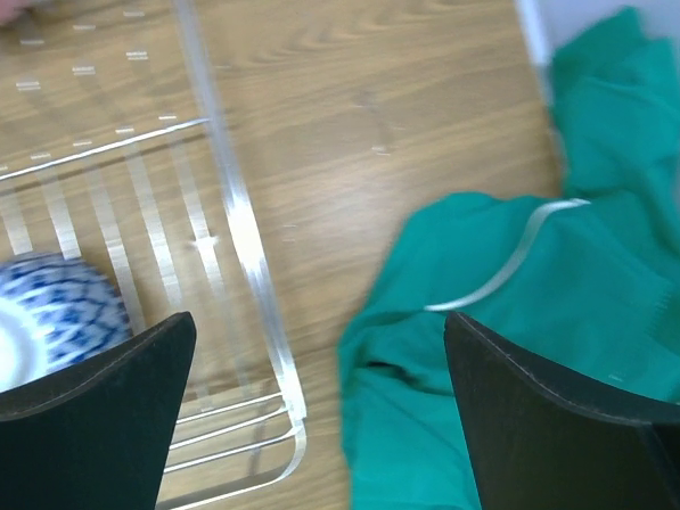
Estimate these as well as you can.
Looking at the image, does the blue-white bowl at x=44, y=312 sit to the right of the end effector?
no

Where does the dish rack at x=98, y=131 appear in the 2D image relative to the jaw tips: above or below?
above

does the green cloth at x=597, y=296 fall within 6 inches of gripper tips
no

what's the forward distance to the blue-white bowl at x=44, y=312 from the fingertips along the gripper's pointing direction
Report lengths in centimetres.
approximately 6.5 centimetres

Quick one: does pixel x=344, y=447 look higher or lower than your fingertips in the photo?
lower

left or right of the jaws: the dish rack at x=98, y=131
left

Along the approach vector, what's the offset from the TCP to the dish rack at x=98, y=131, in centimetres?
approximately 20.4 centimetres

